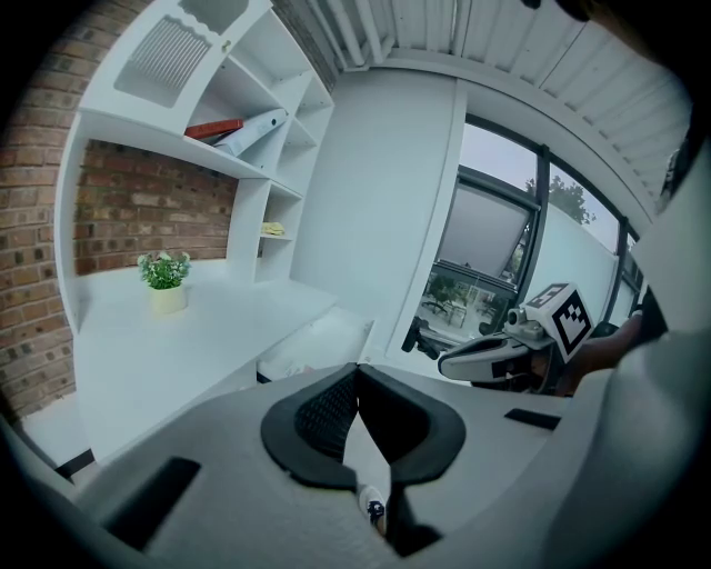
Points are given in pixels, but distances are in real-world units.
I'd like to know the distance between the spot at pixel 394,331 and the spot at pixel 280,181. Round it.
Answer:
119 centimetres
Work out how far the spot at pixel 394,269 is from the spot at pixel 343,151. Round it.
Answer:
95 centimetres
What is the Euclidean distance between the spot at pixel 342,246 and the spot at pixel 270,196? Round it.
Answer:
59 centimetres
Estimate depth: the spot at pixel 280,181. Round it.
Answer:
69 centimetres
How far off is the spot at pixel 481,296 from whoever took this picture? Round it.
Answer:
131 centimetres
I want to know how far the spot at pixel 394,269 is from the camera. Round it.
Answer:
114 centimetres
How much distance separates the camera from the spot at pixel 270,196? Round it.
Answer:
95 centimetres
Estimate the distance from the camera to the spot at pixel 343,151. Round it.
Answer:
105 centimetres
